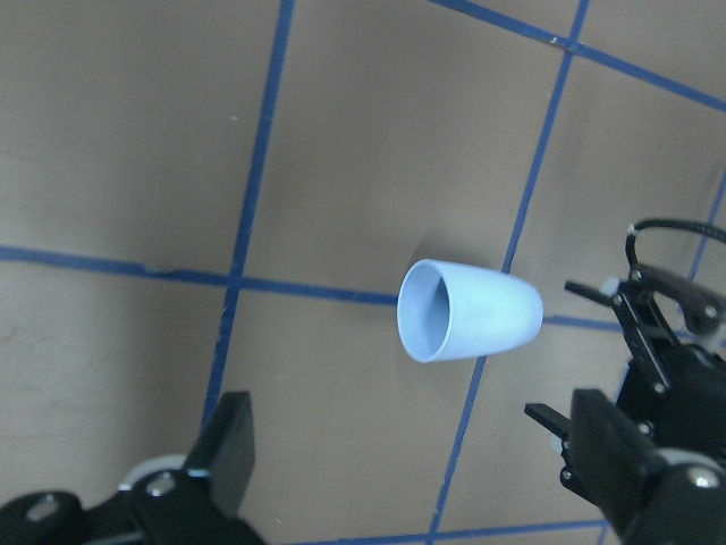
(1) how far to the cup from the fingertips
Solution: ~23.9 cm
